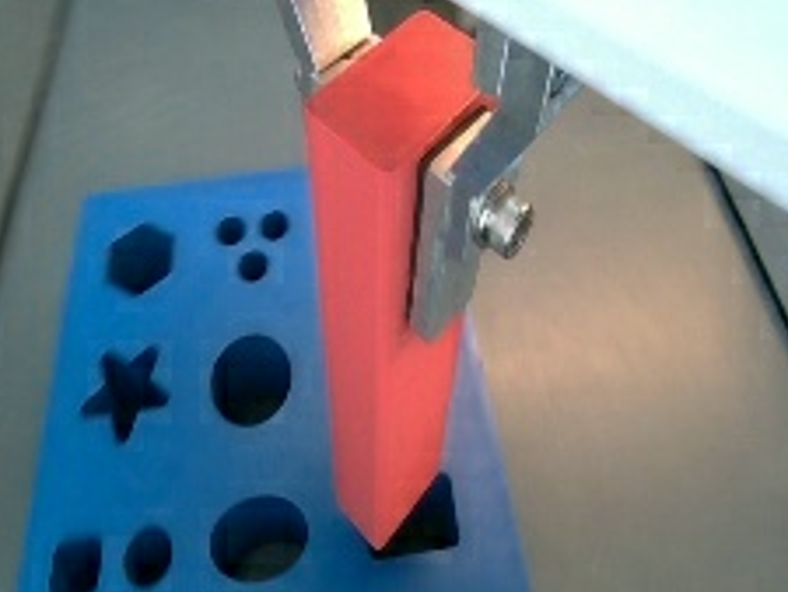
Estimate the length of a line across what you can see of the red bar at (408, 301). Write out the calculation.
Real span ≈ 14.1 cm
Edges: (387, 39), (424, 489)
Span in the image = √((424 - 387)² + (489 - 39)²) = 452 px
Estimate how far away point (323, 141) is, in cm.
12.4
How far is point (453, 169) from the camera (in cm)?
11.3
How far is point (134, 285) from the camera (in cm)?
35.0
